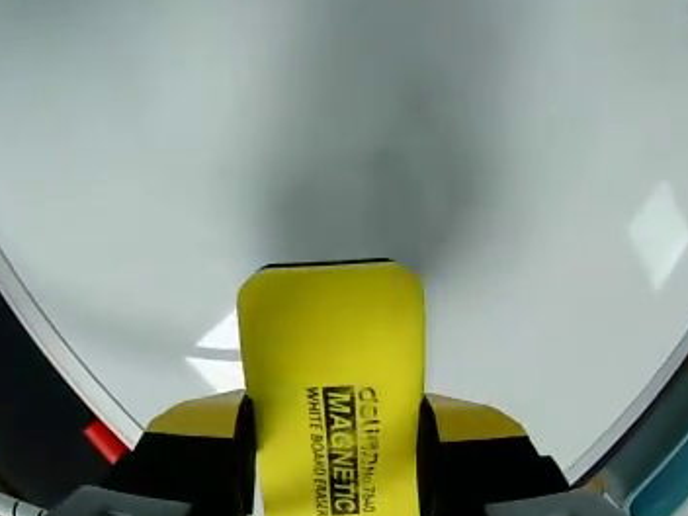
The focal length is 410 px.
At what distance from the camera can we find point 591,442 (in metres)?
0.206

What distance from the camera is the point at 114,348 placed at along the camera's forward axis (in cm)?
17.3

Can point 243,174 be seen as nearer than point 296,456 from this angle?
No

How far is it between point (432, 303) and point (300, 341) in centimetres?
9.9

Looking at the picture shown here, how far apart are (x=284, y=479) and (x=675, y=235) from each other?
247 mm

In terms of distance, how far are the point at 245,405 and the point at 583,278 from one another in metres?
0.176

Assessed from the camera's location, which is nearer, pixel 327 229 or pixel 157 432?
pixel 157 432

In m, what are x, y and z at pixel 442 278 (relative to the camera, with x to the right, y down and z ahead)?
(0.044, 0.010, 0.181)

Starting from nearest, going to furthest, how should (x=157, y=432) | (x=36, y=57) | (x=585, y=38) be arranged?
1. (x=157, y=432)
2. (x=36, y=57)
3. (x=585, y=38)

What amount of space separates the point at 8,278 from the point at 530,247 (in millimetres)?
266

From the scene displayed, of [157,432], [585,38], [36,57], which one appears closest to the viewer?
[157,432]

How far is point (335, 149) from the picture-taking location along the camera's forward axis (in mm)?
170

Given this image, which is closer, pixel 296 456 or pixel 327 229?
pixel 296 456

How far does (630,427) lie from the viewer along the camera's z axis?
0.208 metres

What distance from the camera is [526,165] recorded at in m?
0.178

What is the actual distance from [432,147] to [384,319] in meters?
0.103

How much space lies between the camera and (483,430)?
0.284ft

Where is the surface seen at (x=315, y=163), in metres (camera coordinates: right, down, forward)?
(-0.012, -0.040, 0.170)

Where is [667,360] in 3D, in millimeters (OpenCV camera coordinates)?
(212, 73, 204)

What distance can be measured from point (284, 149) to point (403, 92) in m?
0.058

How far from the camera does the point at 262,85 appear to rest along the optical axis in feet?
0.537

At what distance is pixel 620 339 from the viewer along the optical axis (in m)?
0.196

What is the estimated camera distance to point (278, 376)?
98 mm
